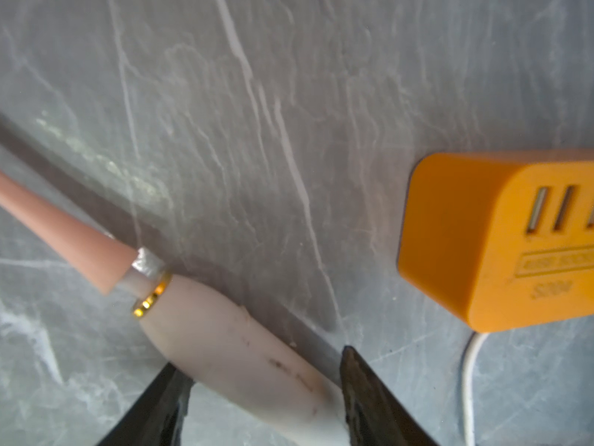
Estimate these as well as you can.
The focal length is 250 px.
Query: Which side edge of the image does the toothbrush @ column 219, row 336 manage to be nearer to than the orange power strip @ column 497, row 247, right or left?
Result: left
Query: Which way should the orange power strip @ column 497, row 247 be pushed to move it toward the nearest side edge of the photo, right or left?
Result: right
